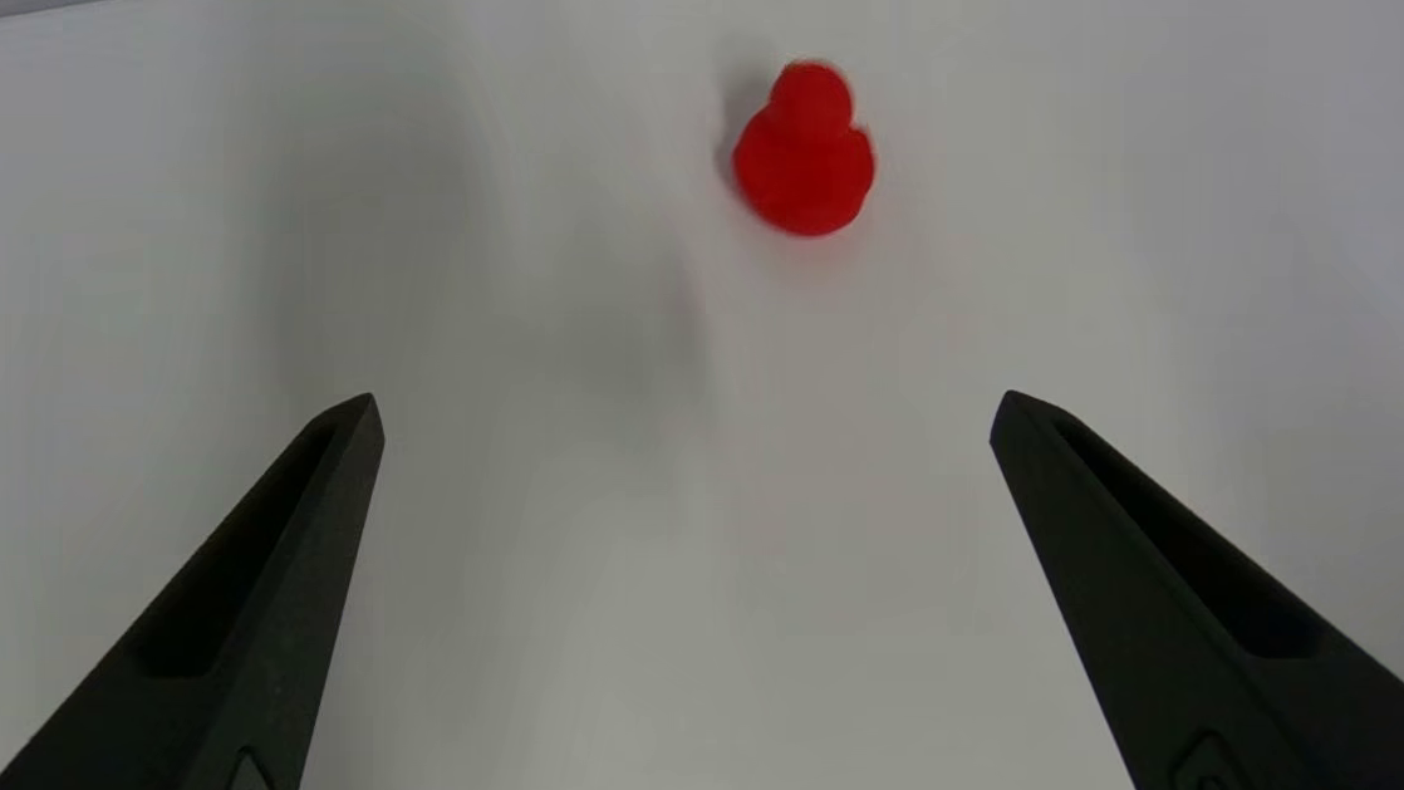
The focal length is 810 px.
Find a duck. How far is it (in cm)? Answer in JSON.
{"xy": [804, 152], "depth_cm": 25.6}
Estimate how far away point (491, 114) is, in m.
0.291
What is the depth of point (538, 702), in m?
0.245
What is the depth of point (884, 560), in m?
0.258
